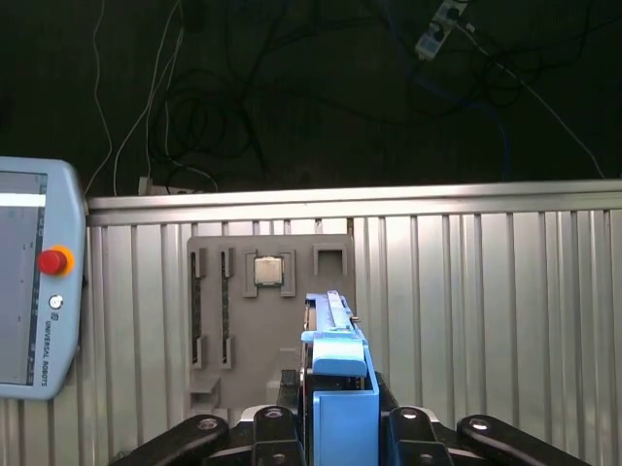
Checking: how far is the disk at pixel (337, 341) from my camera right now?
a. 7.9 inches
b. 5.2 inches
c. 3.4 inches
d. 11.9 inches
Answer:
b
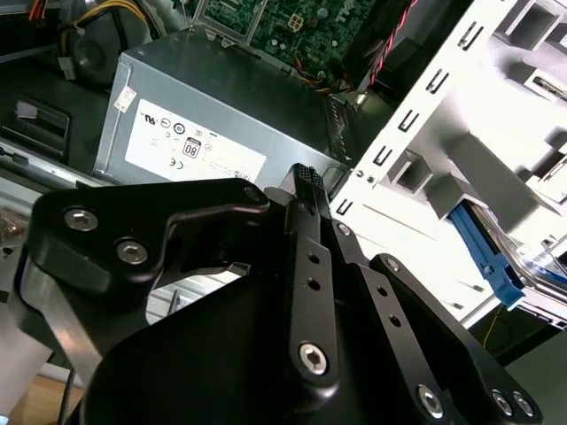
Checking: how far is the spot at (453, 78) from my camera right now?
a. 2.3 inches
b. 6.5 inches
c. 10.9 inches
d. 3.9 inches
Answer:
b
